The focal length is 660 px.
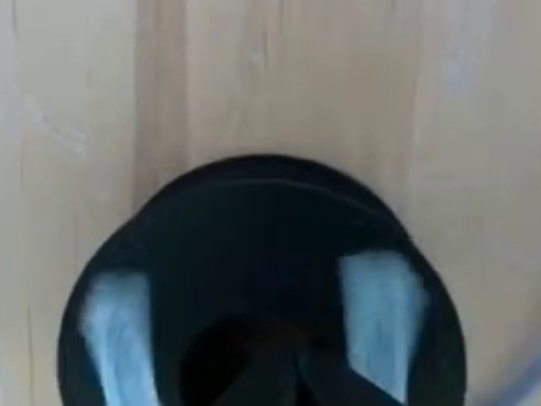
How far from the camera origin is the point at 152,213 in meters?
0.118

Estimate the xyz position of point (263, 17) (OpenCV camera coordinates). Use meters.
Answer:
(-0.002, -0.035, 0.129)

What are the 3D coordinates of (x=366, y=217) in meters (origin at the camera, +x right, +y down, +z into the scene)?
(0.017, 0.003, 0.117)

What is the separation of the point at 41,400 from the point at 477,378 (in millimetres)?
97

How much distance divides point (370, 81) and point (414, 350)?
5.2cm

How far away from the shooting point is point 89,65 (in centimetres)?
13.0

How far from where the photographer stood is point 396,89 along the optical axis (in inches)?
5.15

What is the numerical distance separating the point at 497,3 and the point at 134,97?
0.071 m

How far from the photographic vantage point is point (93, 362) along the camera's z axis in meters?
0.119

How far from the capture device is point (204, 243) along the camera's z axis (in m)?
0.116

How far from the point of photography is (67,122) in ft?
0.432

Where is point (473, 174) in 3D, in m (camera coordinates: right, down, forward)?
(0.040, -0.005, 0.134)

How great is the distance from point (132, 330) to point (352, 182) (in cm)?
5.1

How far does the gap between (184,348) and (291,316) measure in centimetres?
2.0

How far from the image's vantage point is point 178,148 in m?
0.133

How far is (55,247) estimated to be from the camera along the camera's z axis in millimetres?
136

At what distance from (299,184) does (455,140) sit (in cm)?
3.6

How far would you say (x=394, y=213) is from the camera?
13.5cm
